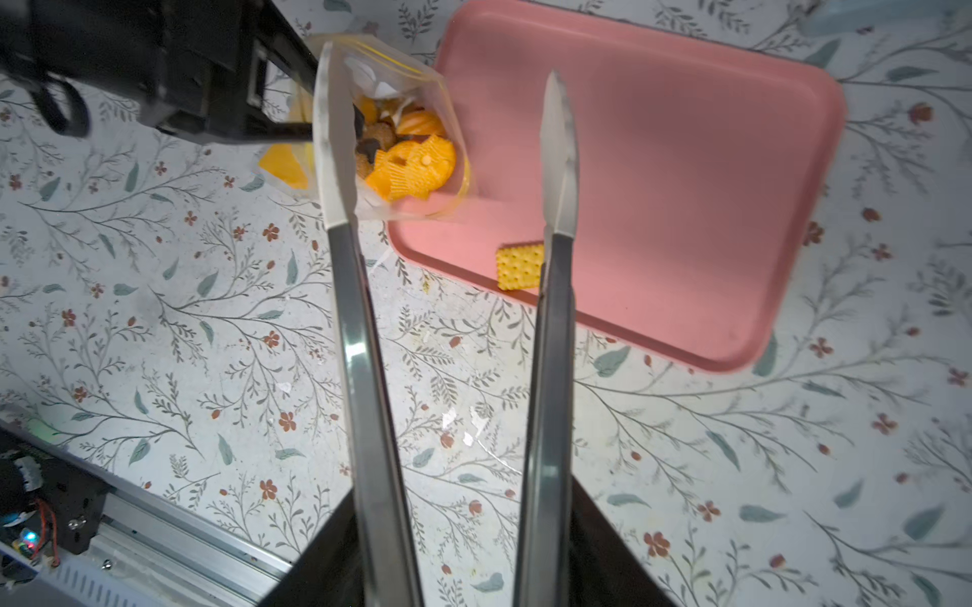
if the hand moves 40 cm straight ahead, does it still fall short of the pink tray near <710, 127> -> No.
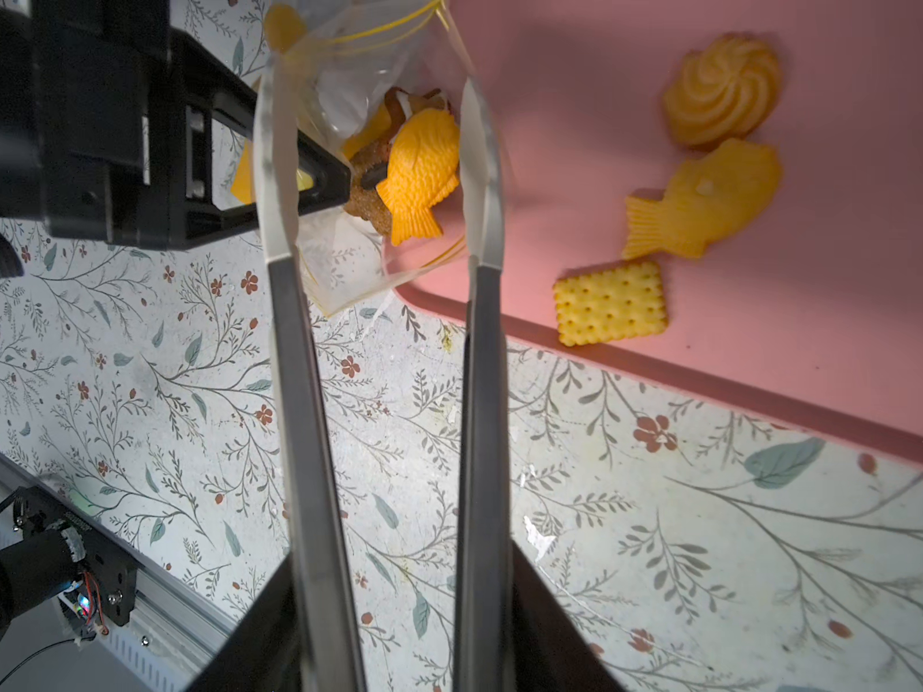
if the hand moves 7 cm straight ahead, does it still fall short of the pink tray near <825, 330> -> Yes.
